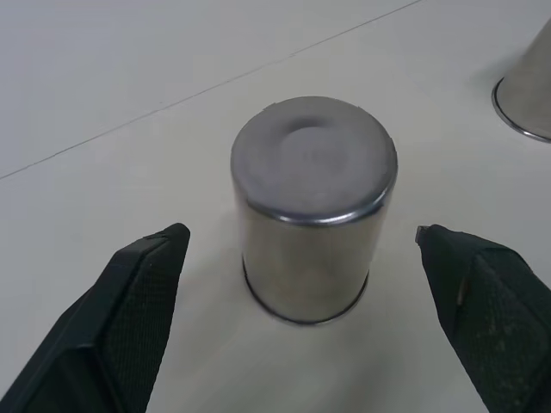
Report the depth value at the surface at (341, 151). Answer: Seen from the camera, the surface at (341, 151) lies at a depth of 9.5 centimetres.
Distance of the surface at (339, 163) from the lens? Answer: Seen from the camera, the surface at (339, 163) lies at a depth of 9.3 centimetres.
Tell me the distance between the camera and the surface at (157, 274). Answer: As far as I can tell, the surface at (157, 274) is 7.7 centimetres from the camera.
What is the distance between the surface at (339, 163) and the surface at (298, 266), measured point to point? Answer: The surface at (339, 163) and the surface at (298, 266) are 3.4 centimetres apart.
